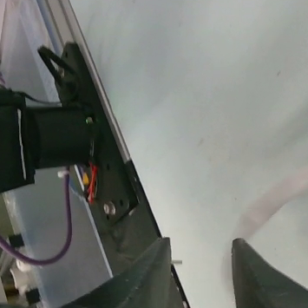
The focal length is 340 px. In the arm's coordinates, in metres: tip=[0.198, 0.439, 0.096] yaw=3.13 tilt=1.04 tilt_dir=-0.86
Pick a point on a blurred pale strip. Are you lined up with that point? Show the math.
Blurred pale strip: pixel (294, 188)
Where the gripper would land if it went straight down: (297, 216)
Offset right in the picture ≈ -0.002 m
Offset up in the picture ≈ 0.016 m
Picture right, in the arm's axes = (cos(yaw), sin(yaw)) = (cos(3.13), sin(3.13)) = (-1.000, 0.012)
Picture up, in the arm's axes = (-sin(yaw), cos(yaw)) = (-0.012, -1.000)
Move = offset right · picture right + offset up · picture up = -0.002 · (-1.000, 0.012) + 0.016 · (-0.012, -1.000) = (0.002, -0.016) m
New position = tip + move = (0.198, 0.439) + (0.002, -0.016) = (0.200, 0.423) m
Distance to move = √(0.002² + (-0.016)²) = 0.016 m
Lined up (within 0.02 m)? 0.016 < 0.02, so yes
